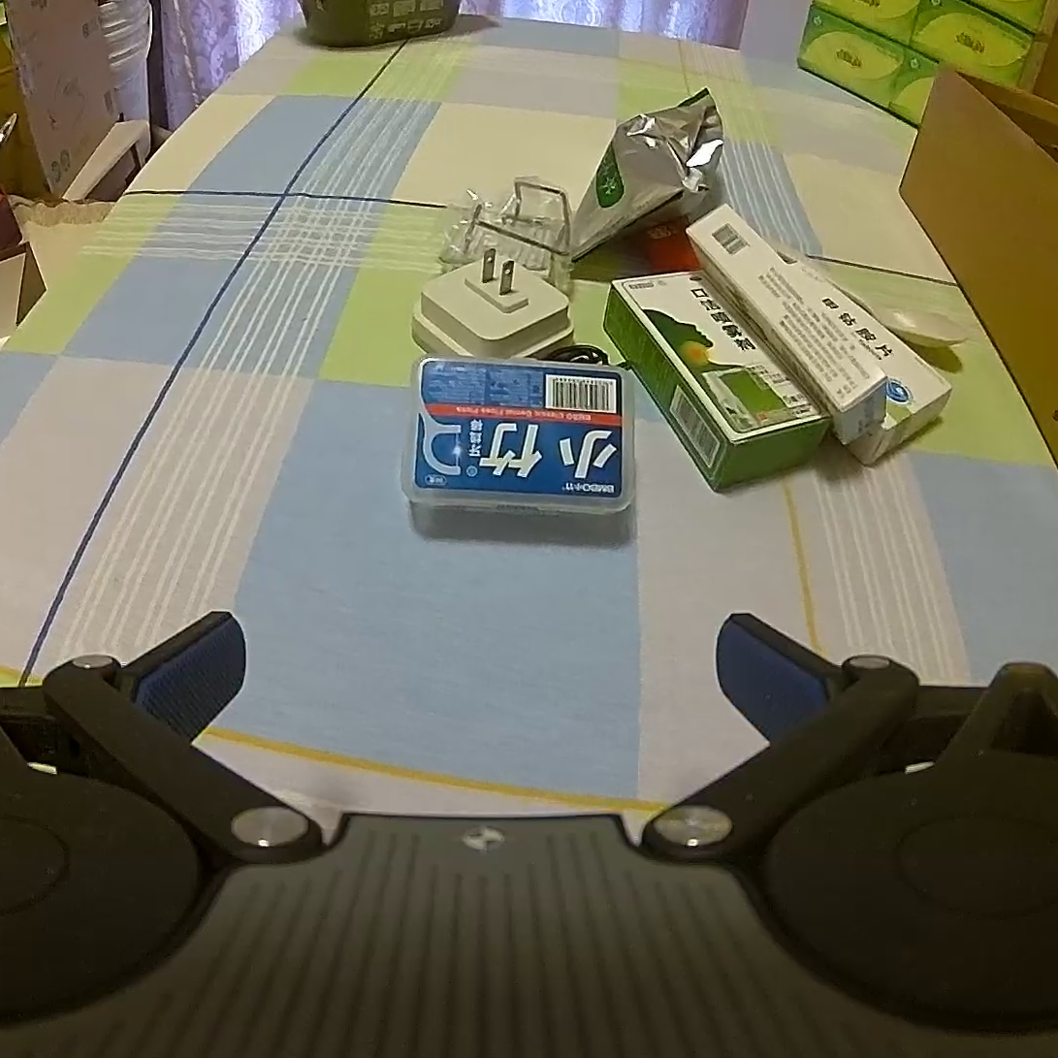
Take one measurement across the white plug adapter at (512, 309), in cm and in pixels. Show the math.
Actual size ≈ 7.2 cm
Edge pixels: (414, 307), (568, 311)
Size in the image = √((568 − 414)² + (311 − 307)²) = 154 px
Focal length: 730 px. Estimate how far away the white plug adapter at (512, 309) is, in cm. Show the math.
Distance = focal length × actual size ÷ size in the image = 730 × 7.2 ÷ 154 = 34.1 cm
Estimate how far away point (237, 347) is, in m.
0.342
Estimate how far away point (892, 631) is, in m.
0.250
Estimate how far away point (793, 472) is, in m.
0.304
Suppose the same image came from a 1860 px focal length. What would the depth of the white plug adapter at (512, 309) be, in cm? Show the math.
Distance = focal length × actual size ÷ size in the image = 1860 × 7.2 ÷ 154 = 87.0 cm
